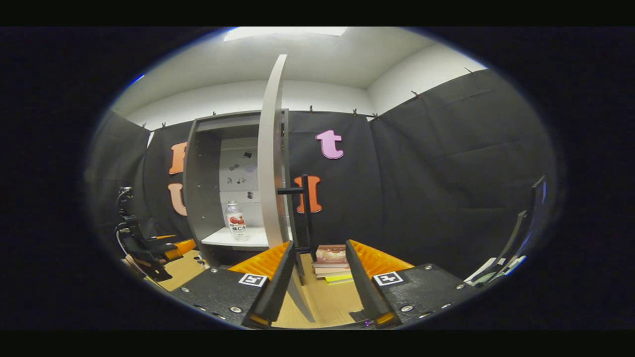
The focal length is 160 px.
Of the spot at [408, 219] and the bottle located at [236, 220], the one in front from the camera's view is the bottle located at [236, 220].
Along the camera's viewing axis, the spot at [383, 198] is 118.4 centimetres out.
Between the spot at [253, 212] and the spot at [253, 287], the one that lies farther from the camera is the spot at [253, 212].
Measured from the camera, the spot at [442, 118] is 65.8 centimetres away.
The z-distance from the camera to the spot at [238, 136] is 77.9 centimetres.
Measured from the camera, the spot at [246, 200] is 80.2 centimetres away.
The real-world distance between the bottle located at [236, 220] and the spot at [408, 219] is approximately 106.1 centimetres.
